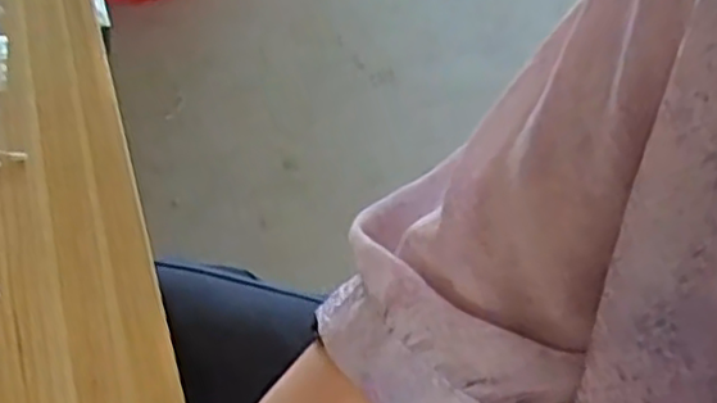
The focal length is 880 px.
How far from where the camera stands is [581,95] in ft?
0.938

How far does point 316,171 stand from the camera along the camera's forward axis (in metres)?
1.339

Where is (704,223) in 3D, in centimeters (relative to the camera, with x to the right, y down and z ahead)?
(9.9, 0.7, 26.4)

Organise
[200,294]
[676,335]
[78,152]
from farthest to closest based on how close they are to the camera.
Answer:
[78,152]
[200,294]
[676,335]

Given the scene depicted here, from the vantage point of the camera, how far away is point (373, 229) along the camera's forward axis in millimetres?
357

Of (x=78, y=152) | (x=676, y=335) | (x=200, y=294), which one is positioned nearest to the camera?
(x=676, y=335)

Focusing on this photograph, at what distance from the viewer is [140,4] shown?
1482 mm

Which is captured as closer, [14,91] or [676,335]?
[676,335]

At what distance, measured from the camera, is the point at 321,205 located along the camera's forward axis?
127.7 centimetres

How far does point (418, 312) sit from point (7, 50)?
467 mm

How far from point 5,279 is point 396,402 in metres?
0.312

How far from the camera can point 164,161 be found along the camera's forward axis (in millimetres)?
1282

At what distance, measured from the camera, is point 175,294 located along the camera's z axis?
1.848 ft

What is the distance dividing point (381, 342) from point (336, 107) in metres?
1.107

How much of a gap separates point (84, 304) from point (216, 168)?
2.555 feet

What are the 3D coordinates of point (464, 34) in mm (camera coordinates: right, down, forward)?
(180, -285, 1592)

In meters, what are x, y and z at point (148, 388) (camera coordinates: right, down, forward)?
(-0.123, 0.109, 0.498)

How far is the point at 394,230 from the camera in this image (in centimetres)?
35.9

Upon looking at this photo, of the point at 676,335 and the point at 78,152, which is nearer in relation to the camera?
the point at 676,335

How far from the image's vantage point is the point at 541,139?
297mm

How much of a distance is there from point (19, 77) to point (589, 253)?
0.491 meters

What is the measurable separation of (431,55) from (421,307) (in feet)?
4.076

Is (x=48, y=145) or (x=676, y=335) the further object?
(x=48, y=145)
